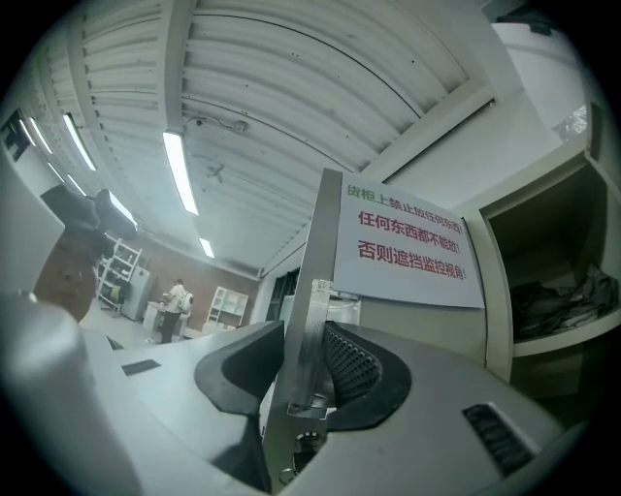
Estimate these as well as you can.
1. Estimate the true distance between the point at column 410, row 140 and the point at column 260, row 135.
120.9 cm
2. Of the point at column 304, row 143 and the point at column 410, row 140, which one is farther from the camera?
The point at column 304, row 143
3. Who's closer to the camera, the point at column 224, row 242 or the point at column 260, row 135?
The point at column 260, row 135
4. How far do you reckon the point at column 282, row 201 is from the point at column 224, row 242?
239.4 cm
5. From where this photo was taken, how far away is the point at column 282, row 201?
183.7 cm
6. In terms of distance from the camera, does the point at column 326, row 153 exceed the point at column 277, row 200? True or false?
False
